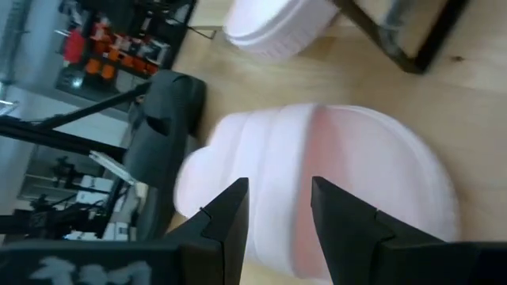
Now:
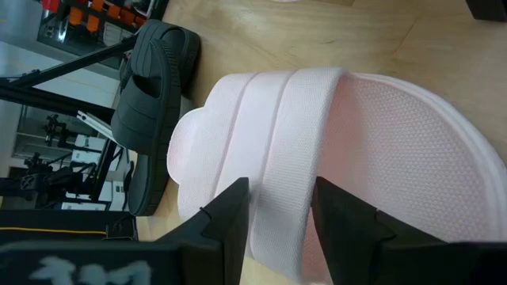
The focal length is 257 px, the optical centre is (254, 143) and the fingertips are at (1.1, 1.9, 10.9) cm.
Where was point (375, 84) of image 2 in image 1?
[345, 112]
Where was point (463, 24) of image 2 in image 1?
[397, 75]
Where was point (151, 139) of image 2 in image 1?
[161, 173]
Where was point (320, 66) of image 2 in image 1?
[303, 102]
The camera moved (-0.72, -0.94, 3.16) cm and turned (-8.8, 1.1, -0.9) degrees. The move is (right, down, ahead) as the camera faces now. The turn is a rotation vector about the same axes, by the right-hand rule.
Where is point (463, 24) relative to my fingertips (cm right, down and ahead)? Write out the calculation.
Same point in image 1: (397, 75)
Lens distortion: small
Corrected for the turn = (397, 75) rotated by (8.8, -1.1, 0.9) degrees = (399, 34)
Parallax in x = 399 - 463 = -64 px
Pixels from centre = 399 - 254 = 145 px
Depth = (focal length * move right - pixels from centre * move ahead) / parallax = (257 * (-0.72) - 145 * 3.16) / (-64) = (-185.04 - 458.2) / (-64) = -643.24 / (-64) = 10.1 cm
Right of the camera = (x - centre x) * depth / focal length = (463 - 254) * 10.1 / 257 = 8.2 cm
Down from the camera = (y - centre y) * depth / focal length = (24 - 143) * 10.1 / 257 = -4.7 cm
From the fingertips = (right, down, depth) - fingertips = (8.2, -4.7, 10.1) - (1.1, 1.9, 10.9) = (7.1, -6.6, -0.8) cm
Between the fingers? no
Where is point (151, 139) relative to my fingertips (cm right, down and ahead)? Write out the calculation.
Same point in image 1: (161, 173)
Lens distortion: small
Corrected for the turn = (161, 173) rotated by (8.8, -1.1, 0.9) degrees = (156, 132)
Parallax in y = 132 - 139 = -7 px, too small to triangulate
Depth by eye: about 29.2 cm
Right of the camera = (x - centre x) * depth / focal length = (151 - 254) * 29.2 / 257 = -11.7 cm
Down from the camera = (y - centre y) * depth / focal length = (139 - 143) * 29.2 / 257 = -0.5 cm
From the fingertips = (right, down, depth) - fingertips = (-11.7, -0.5, 29.2) - (1.1, 1.9, 10.9) = (-12.8, -2.4, 18.3) cm
Between the fingers? no
